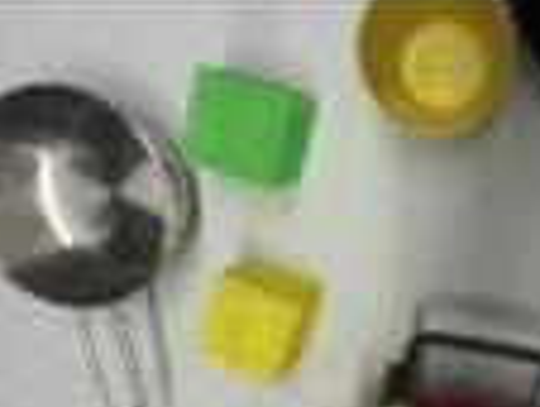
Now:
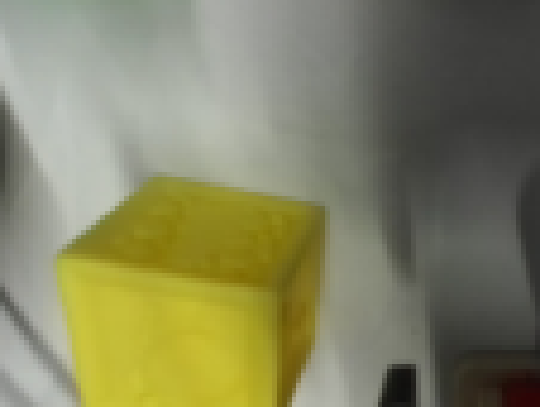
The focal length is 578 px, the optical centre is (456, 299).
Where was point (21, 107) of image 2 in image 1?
[208, 216]
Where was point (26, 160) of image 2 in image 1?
[198, 237]
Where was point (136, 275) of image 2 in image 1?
[247, 289]
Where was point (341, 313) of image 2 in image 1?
[318, 342]
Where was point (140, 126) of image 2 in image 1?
[256, 235]
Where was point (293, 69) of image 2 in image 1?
[330, 227]
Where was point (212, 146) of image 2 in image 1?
[284, 249]
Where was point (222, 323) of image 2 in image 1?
[273, 317]
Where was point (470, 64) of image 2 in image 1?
[403, 241]
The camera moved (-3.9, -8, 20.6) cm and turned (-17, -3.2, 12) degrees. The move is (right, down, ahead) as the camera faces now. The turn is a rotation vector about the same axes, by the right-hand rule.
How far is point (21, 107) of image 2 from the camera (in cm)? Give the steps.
Match in image 1: (208, 216)
Lens distortion: small
Corrected for the turn = (208, 216) rotated by (17, 3.2, -12) degrees = (197, 89)
Disparity in x = 197 − 21 = 176 px
Pixels from centre = 197 − 456 = -259 px
Depth = (focal length × move right − pixels from centre × move ahead) / disparity = (578 × (-3.9) − (-259) × 20.6) / 176 = (-2254.2 − (-5335.4)) / 176 = 3081.2 / 176 = 17.5 cm
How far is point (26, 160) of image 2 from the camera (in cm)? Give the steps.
Match in image 1: (198, 237)
Lens distortion: small
Corrected for the turn = (198, 237) rotated by (17, 3.2, -12) degrees = (195, 114)
Disparity in x = 195 − 26 = 169 px
Pixels from centre = 195 − 456 = -261 px
Depth = (focal length × move right − pixels from centre × move ahead) / disparity = (578 × (-3.9) − (-261) × 20.6) / 169 = (-2254.2 − (-5376.6)) / 169 = 3122.4 / 169 = 18.5 cm
